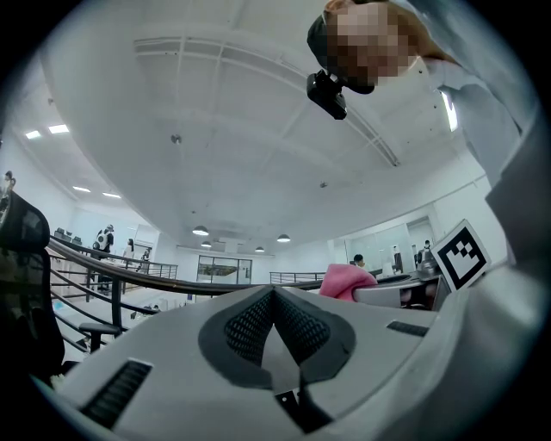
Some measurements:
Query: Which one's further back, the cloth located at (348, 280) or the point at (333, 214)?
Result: the point at (333, 214)
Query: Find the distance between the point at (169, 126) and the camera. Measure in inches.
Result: 71 inches
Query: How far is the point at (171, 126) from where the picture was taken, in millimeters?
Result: 1812 millimeters
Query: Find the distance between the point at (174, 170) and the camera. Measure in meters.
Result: 2.84 meters
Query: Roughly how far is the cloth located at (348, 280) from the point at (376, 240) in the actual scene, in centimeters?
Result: 553 centimeters
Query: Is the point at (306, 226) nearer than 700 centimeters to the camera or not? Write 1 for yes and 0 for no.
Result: 1
